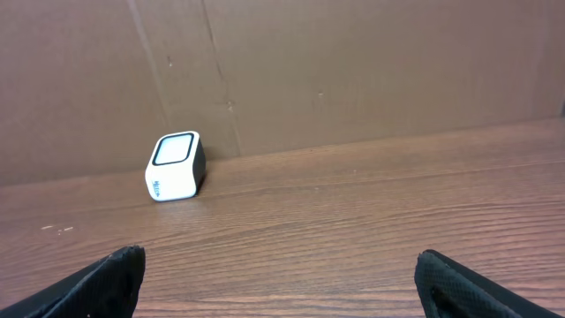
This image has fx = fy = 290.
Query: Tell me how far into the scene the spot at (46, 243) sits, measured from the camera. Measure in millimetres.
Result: ~466 millimeters
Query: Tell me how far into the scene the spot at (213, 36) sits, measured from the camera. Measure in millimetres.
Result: ~558 millimeters
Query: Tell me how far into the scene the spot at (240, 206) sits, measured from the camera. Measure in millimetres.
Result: ~471 millimeters
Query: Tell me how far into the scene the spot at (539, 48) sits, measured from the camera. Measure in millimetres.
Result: ~526 millimeters
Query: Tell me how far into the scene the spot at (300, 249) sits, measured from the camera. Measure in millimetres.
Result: ~359 millimeters
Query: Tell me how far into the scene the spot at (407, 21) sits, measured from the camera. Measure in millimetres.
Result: ~522 millimeters
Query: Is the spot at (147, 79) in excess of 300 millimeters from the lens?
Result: yep
